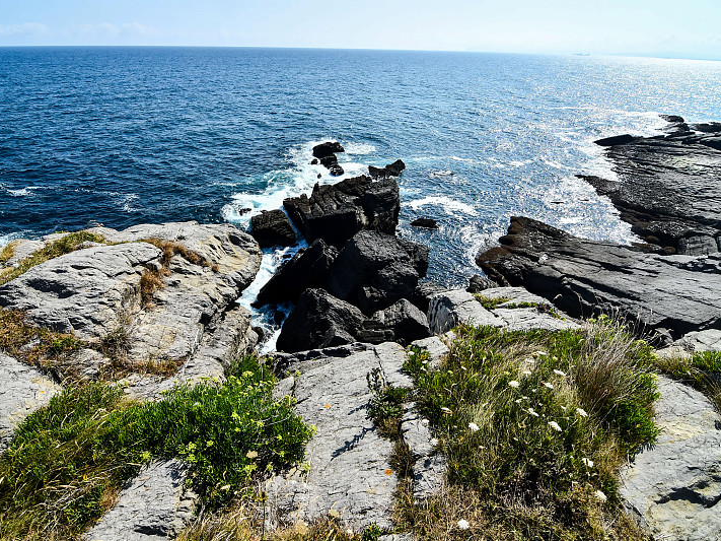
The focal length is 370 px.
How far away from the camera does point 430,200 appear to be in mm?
35686

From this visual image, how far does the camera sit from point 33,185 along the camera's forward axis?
31.4 meters

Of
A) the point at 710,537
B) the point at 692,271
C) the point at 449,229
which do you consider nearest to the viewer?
the point at 710,537

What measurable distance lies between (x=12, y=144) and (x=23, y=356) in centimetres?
4757

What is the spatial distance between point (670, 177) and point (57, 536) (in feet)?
174

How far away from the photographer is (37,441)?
5832mm

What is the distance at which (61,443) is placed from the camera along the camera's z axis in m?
5.78

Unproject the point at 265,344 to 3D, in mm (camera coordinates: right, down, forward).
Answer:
(-4841, 3743, 18364)

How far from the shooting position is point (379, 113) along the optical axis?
68.1 meters

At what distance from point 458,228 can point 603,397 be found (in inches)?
1011

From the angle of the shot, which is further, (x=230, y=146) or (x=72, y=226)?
(x=230, y=146)

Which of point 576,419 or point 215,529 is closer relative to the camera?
point 215,529

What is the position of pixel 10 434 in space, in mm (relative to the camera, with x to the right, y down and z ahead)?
(-6422, 3012, 6514)

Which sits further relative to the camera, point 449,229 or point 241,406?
point 449,229

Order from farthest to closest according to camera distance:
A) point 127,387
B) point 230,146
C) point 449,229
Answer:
point 230,146
point 449,229
point 127,387

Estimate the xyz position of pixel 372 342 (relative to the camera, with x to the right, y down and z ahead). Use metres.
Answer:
(0.51, 3.10, 15.77)

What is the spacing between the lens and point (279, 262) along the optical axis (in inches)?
995

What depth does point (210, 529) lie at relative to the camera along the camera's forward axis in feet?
15.2

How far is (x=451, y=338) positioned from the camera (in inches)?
361

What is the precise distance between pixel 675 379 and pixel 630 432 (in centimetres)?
259

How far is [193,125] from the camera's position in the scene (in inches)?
2088

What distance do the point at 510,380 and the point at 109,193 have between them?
35.9 meters

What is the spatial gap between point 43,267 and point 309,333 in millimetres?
9516
